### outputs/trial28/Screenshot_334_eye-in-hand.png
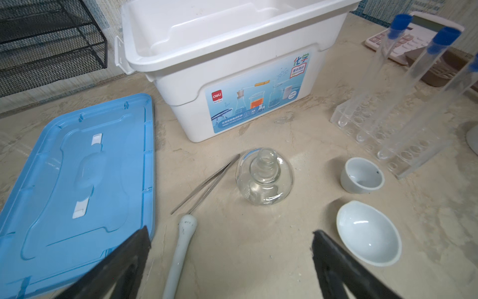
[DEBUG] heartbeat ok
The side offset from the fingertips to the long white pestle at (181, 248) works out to 6.0 centimeters left.
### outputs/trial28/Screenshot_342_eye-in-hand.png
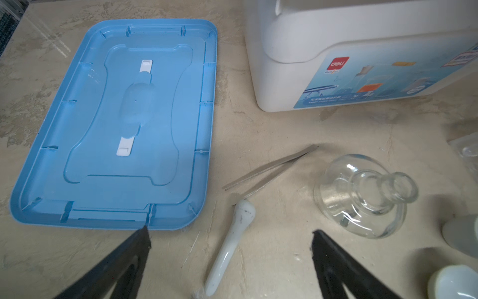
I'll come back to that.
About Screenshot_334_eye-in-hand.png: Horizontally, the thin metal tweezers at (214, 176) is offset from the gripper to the left.
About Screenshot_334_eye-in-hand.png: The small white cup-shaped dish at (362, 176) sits 24.5 centimeters from the gripper's fingertips.
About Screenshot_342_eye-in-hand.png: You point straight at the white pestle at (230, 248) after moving 0.2 centimeters right and 9.1 centimeters down.
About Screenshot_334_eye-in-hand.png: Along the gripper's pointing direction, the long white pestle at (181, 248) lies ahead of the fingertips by 7.5 centimeters.
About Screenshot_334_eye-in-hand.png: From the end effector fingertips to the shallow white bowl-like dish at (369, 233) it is 21.3 centimeters.
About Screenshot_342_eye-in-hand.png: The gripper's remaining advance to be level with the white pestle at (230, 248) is 5.5 centimeters.
